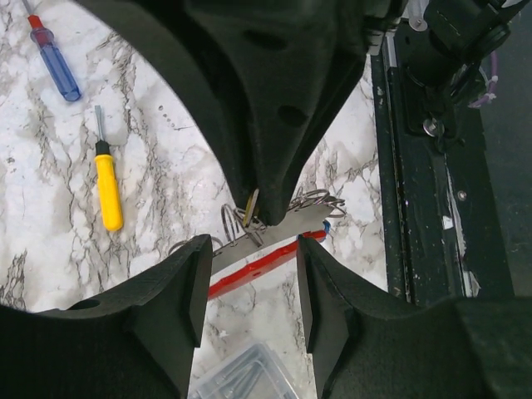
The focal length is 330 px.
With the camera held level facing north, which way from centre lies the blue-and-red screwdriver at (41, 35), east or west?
West
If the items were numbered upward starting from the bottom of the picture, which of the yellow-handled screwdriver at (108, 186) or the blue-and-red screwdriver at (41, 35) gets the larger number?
The blue-and-red screwdriver
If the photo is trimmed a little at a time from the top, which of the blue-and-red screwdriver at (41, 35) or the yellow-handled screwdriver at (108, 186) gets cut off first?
The blue-and-red screwdriver
